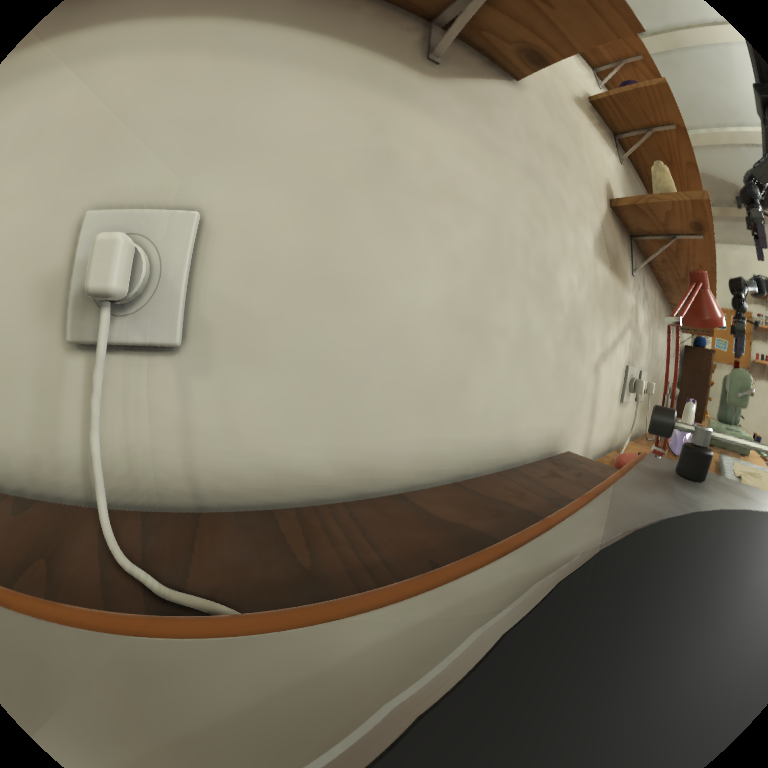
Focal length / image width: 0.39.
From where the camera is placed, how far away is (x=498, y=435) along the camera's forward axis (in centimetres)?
30.8

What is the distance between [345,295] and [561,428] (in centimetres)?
36.2

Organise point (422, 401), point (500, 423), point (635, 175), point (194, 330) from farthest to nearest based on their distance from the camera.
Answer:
1. point (635, 175)
2. point (500, 423)
3. point (422, 401)
4. point (194, 330)

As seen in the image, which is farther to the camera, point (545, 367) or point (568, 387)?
point (568, 387)

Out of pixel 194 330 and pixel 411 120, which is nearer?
pixel 194 330

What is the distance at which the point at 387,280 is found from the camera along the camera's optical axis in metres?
0.214

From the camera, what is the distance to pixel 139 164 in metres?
0.111

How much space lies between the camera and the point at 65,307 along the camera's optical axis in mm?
108

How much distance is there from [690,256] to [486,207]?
0.694 meters

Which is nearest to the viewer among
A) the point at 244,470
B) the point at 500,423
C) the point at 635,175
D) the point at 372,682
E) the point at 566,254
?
the point at 372,682

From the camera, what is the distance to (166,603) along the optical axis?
0.085 metres

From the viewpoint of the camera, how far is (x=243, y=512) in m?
0.176

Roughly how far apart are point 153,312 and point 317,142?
162 millimetres

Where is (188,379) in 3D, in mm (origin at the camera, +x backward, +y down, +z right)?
(-160, -3, -122)

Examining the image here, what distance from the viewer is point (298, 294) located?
186mm

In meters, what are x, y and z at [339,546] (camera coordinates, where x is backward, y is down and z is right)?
(-0.161, 0.097, -0.027)

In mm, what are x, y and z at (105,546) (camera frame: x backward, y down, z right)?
(-99, 91, -156)

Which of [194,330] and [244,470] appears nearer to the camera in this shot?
[194,330]

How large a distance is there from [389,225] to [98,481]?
0.827ft

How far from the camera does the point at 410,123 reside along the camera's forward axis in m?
0.195

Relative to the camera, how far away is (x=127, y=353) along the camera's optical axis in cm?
13.7

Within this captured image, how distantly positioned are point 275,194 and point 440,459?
0.840 ft

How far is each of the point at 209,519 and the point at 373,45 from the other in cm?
42.6
